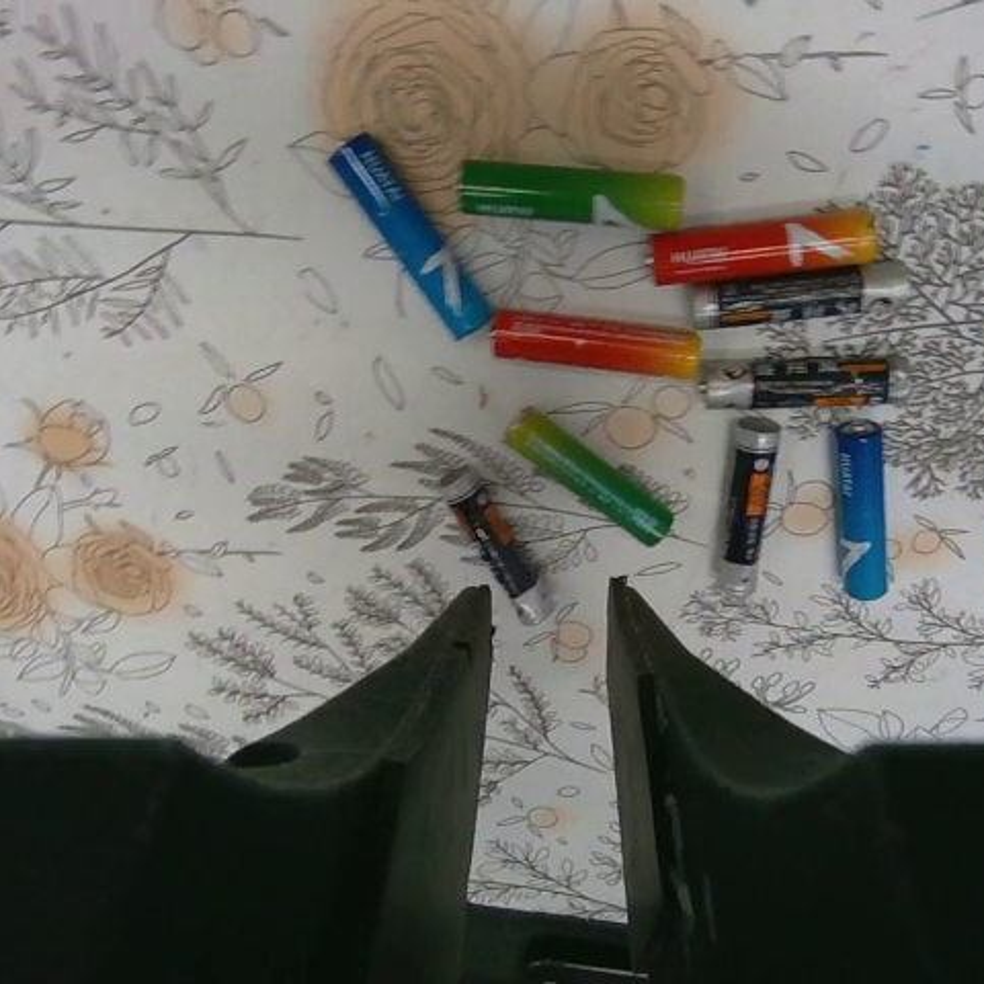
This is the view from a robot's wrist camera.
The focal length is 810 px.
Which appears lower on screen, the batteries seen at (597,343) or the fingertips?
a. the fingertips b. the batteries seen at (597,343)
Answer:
a. the fingertips
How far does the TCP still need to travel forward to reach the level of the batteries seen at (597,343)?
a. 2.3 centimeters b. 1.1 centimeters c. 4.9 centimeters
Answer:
c. 4.9 centimeters
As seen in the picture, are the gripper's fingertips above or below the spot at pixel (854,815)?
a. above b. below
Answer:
a. above
